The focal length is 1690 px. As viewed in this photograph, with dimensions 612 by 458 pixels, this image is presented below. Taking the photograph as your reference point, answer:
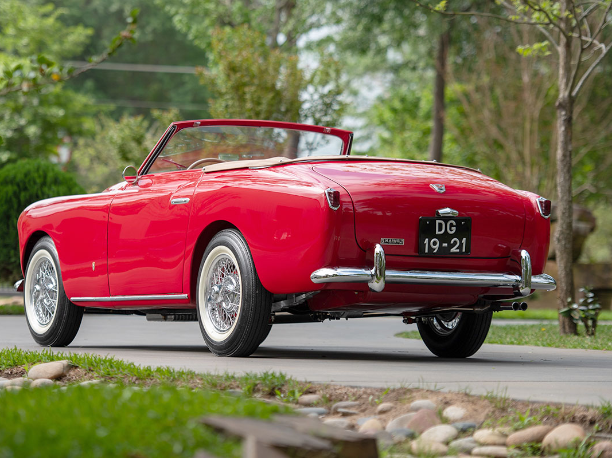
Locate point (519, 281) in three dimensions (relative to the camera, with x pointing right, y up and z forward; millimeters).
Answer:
(1362, -338, 10798)

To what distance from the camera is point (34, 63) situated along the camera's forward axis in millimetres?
12448

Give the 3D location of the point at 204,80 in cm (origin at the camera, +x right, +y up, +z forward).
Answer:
(-231, 339, 3861)

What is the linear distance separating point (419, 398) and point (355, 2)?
125 ft

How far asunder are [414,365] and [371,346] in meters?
4.72

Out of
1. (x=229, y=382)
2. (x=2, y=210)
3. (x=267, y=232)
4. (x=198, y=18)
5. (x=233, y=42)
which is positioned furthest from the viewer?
(x=198, y=18)

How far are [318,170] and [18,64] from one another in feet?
7.15

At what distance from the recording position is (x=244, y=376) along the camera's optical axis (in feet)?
28.2

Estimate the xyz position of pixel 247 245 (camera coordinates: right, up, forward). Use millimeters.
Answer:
(-374, -105, 10842)

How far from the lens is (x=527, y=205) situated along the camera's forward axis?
11.1 meters

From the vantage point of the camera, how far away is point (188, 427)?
5.24 m

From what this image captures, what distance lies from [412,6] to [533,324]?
67.1 feet

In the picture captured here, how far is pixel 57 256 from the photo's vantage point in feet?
47.5

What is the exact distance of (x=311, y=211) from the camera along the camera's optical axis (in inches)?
390

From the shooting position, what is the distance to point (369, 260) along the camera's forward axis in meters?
10.1

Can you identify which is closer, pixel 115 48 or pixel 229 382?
pixel 229 382

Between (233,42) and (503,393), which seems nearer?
(503,393)

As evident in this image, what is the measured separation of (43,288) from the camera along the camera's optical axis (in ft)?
49.2

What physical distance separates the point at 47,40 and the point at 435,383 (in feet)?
211

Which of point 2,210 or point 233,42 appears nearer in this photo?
point 2,210

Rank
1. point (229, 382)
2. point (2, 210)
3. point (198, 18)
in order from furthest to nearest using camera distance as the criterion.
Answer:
point (198, 18) → point (2, 210) → point (229, 382)

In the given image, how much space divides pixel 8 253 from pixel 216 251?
59.0ft

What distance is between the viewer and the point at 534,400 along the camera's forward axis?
7702mm
